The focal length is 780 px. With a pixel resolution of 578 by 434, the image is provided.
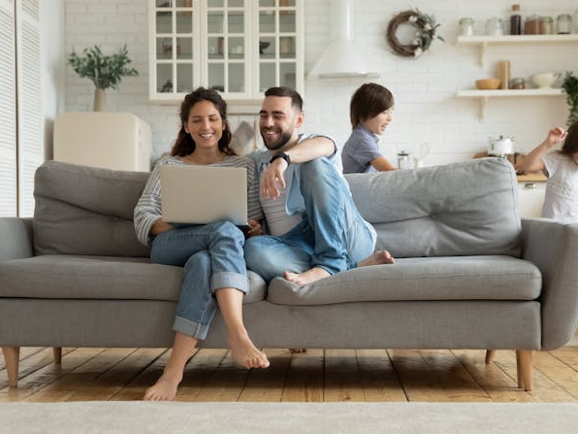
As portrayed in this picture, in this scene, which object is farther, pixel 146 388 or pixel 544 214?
pixel 544 214

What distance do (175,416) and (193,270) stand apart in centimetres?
51

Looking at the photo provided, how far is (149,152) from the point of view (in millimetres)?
6117

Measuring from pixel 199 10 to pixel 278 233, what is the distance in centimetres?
362

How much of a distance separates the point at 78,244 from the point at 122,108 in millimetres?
3459

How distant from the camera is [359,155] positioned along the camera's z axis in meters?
3.70

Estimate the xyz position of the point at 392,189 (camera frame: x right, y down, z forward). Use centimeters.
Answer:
(41, -11, 304)

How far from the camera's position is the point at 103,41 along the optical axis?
6.30m

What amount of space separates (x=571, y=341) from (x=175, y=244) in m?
1.96

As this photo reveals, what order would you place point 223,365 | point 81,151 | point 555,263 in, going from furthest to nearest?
1. point 81,151
2. point 223,365
3. point 555,263

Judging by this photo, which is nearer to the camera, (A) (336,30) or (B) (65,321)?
(B) (65,321)

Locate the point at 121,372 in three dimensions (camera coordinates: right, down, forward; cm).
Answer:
(-61, 57, 286)

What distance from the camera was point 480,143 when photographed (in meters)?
6.17

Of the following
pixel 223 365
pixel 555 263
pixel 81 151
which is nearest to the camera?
pixel 555 263

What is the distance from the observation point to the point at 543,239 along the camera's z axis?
103 inches

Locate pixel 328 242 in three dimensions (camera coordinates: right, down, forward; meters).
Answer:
(0.13, 0.08, 2.61)

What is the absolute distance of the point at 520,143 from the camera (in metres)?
6.15

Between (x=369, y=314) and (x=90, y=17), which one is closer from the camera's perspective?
(x=369, y=314)

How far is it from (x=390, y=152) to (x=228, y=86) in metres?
1.37

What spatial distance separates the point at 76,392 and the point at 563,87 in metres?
4.70

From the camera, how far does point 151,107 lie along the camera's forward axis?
6.28 metres

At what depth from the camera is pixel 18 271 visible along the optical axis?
2563 millimetres

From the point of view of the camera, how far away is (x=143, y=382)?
269 centimetres
